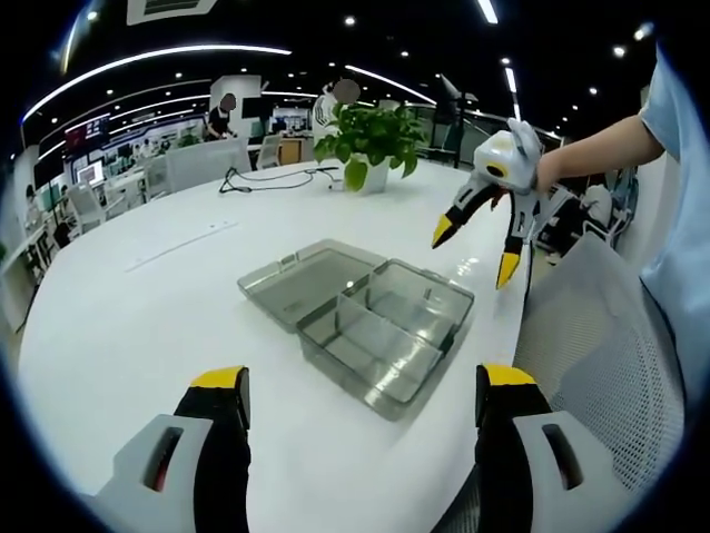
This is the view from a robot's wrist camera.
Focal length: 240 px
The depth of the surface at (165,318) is 23 cm.
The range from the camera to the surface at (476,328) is 26 cm.
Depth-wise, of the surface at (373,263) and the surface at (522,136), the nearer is the surface at (522,136).
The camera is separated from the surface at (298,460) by 13 cm.
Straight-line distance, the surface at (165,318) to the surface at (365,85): 574 cm.
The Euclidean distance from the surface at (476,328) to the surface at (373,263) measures 16 cm.
